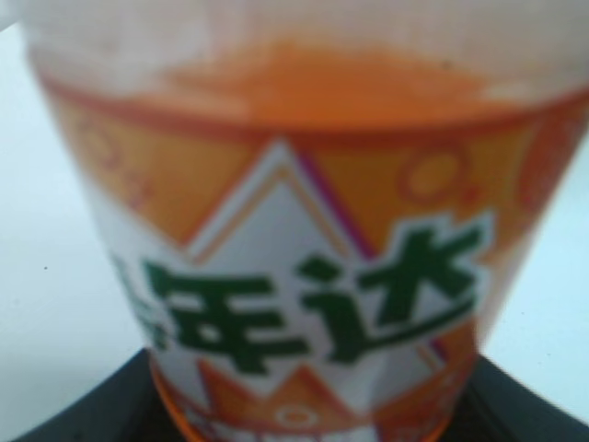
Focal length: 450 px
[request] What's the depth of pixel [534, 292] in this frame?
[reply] I'd say 209mm.
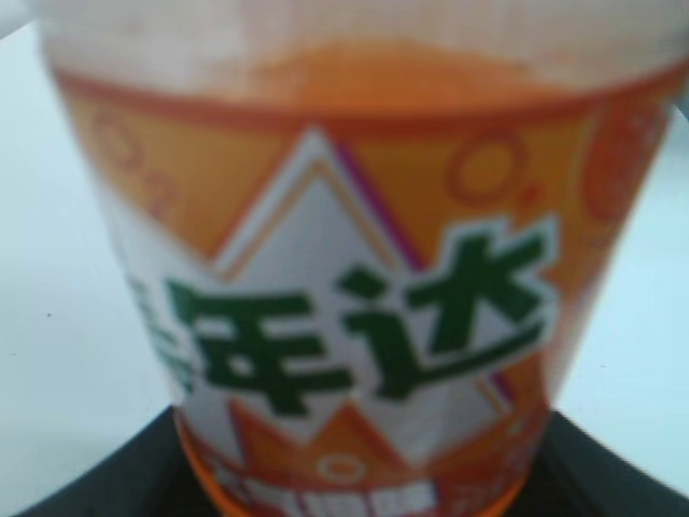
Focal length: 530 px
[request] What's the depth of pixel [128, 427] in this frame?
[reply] I'd say 183mm.
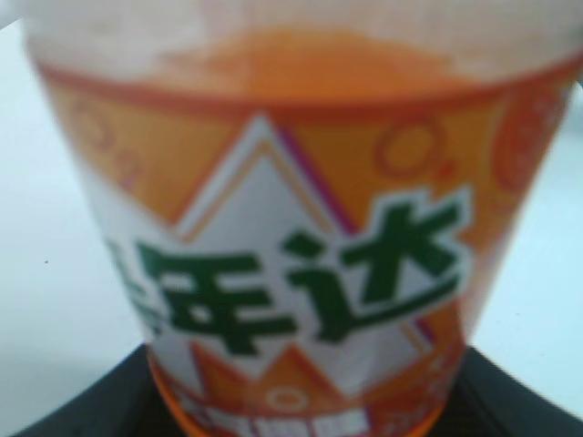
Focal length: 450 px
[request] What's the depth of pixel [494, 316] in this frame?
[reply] I'd say 199mm.
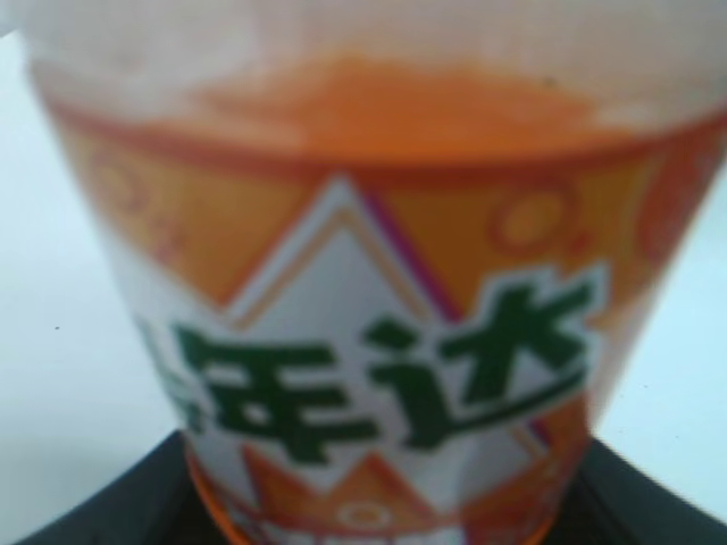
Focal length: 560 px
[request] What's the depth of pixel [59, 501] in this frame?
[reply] I'd say 170mm.
